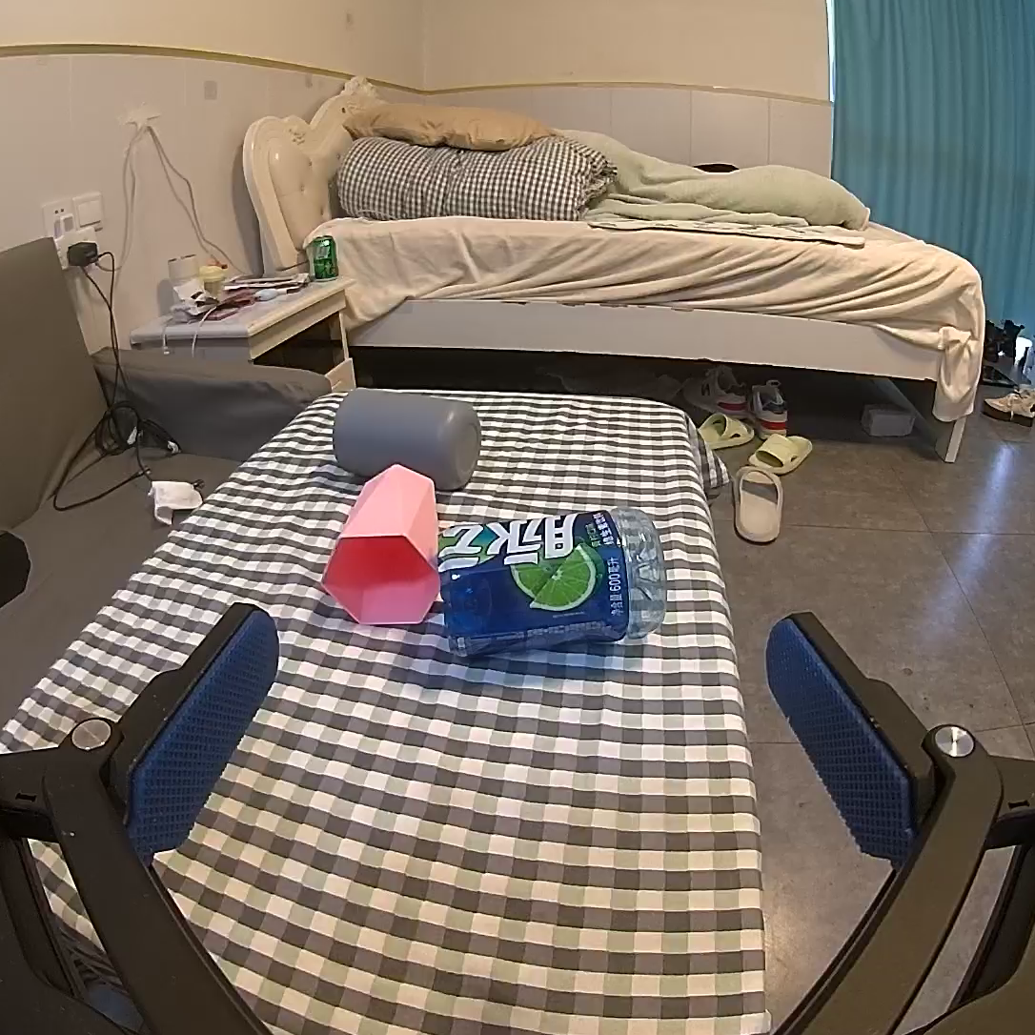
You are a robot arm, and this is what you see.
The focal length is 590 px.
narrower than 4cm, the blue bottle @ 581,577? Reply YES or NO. NO
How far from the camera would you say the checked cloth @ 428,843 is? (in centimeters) 19.9cm
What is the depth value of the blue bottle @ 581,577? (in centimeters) 27.4cm
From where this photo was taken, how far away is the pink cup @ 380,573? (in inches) 12.2in
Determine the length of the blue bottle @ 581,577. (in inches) 4.3in
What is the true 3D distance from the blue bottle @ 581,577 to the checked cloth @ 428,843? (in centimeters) 14.3cm
